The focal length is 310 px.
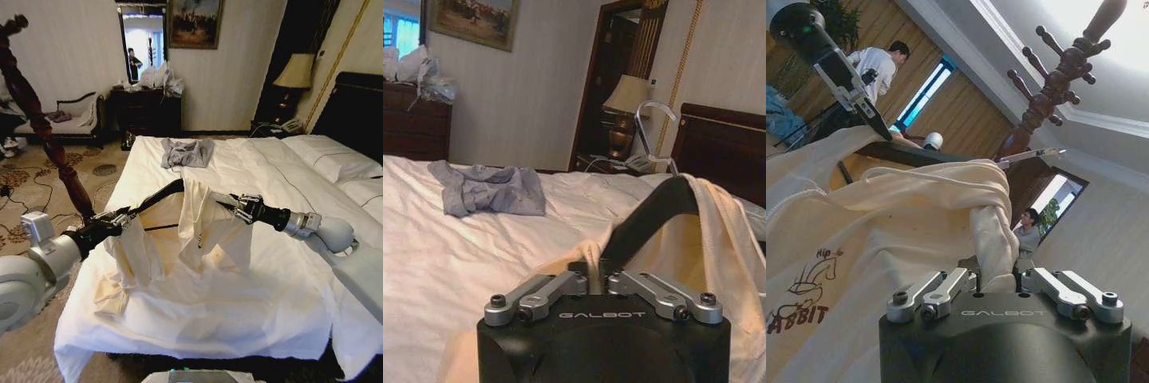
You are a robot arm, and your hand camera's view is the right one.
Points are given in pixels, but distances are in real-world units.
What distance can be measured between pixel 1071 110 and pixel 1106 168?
107.9 centimetres

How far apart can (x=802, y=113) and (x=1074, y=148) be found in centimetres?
408.5

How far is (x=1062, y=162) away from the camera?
207.68 inches

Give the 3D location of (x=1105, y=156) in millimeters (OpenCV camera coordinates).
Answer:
(2145, -516, 4388)

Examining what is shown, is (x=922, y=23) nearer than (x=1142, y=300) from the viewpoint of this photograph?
No

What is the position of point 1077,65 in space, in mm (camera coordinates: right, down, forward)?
(381, -402, 966)

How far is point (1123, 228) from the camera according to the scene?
386.4 cm

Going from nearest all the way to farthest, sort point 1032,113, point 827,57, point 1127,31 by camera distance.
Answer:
point 827,57
point 1032,113
point 1127,31

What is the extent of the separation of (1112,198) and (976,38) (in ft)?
9.219

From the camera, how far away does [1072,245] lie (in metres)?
4.320

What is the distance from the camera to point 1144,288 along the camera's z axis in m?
3.291

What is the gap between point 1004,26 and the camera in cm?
339.9

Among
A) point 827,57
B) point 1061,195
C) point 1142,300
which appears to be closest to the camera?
point 827,57

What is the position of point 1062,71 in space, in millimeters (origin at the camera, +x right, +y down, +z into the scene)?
(340, -390, 991)

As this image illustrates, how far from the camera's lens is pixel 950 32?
13.448ft

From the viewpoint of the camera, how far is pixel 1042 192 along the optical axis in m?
5.362

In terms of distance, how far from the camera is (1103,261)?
3.831 m

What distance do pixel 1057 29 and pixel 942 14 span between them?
1.797m

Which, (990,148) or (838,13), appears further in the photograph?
(990,148)

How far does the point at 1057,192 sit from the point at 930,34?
10.090ft

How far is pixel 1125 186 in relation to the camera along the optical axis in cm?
418.0

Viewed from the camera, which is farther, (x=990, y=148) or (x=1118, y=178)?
(x=990, y=148)

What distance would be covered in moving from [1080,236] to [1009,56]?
8.472 ft
